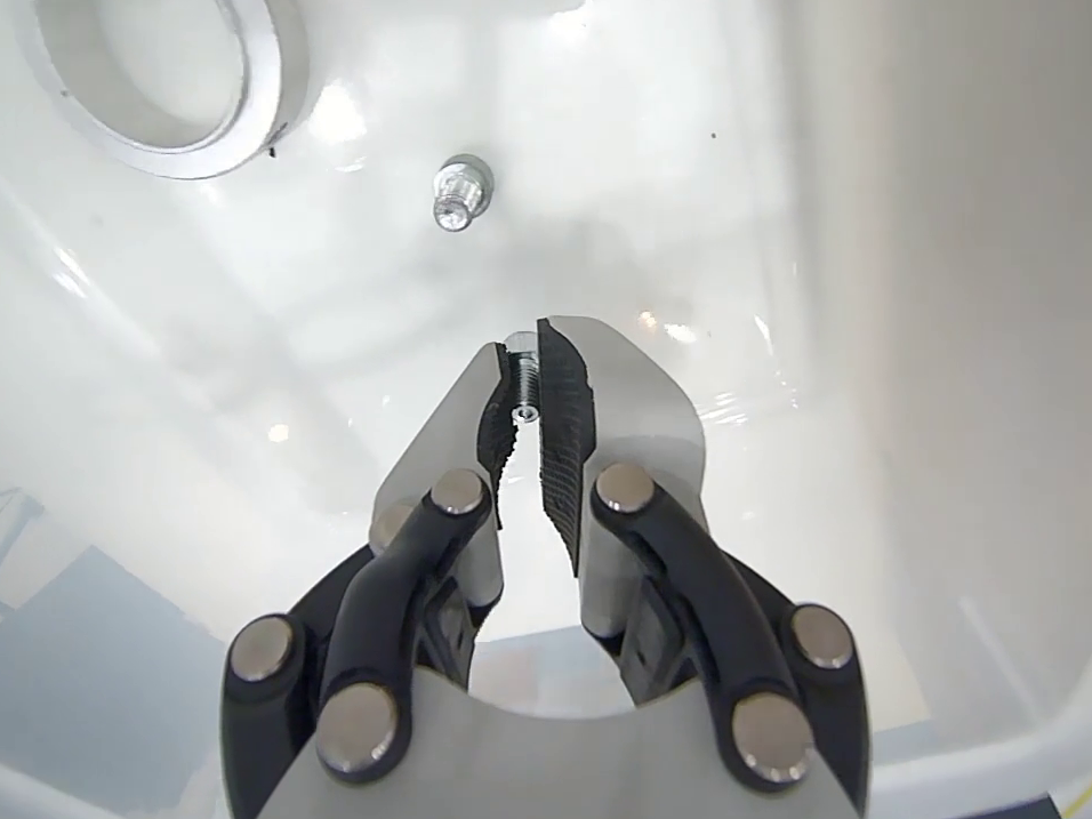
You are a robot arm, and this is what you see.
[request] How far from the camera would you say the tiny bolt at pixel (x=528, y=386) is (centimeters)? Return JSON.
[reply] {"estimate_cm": 12.4}
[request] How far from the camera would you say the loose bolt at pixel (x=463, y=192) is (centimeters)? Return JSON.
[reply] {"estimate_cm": 11.7}
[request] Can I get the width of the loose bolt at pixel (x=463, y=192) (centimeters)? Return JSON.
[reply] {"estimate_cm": 1.3}
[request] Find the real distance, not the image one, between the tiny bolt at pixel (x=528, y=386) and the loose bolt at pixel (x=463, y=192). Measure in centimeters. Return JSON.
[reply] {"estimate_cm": 4.4}
